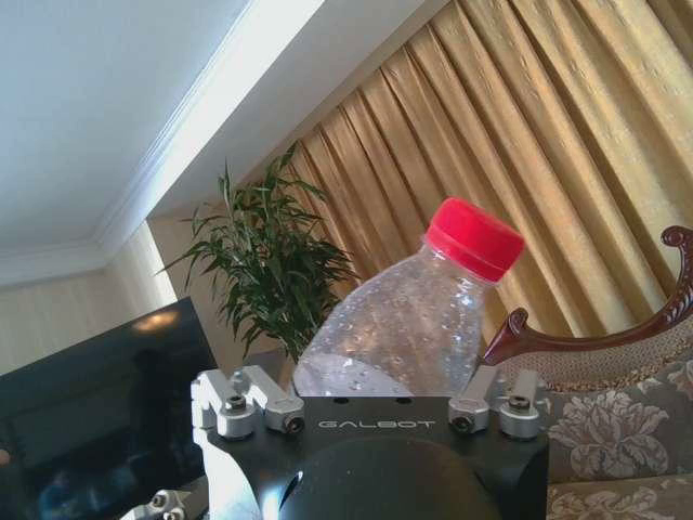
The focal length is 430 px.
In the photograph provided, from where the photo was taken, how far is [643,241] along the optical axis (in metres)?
1.773

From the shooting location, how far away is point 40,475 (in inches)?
77.01

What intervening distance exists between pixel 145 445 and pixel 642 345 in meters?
2.278

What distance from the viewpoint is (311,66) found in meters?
2.003

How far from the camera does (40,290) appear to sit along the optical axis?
288.3 centimetres

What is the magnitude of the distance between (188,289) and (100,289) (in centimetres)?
88.8

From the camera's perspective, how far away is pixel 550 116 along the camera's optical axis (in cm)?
190.2

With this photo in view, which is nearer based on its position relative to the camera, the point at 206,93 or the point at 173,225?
the point at 206,93

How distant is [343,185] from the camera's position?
2695 mm

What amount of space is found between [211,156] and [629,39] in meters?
2.030

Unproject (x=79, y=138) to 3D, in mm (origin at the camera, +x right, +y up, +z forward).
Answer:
(-1311, 620, 2097)

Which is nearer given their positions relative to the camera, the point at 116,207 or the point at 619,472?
the point at 619,472

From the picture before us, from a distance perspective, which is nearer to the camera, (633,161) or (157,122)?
(633,161)

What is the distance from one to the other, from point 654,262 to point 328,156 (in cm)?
183.2

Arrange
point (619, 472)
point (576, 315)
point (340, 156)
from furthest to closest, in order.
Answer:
point (340, 156) > point (576, 315) > point (619, 472)

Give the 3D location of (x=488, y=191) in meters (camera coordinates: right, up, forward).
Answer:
(0.746, 0.360, 2.144)

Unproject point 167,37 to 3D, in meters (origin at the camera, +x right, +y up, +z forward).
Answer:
(-0.731, 0.942, 1.759)

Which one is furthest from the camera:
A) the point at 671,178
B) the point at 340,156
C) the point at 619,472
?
the point at 340,156

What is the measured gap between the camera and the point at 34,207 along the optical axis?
2.470 metres

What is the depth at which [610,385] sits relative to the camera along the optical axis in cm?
126.8

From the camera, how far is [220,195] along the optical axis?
2.975 m

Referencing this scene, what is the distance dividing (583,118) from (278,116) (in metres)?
1.494

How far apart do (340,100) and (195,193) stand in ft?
3.635
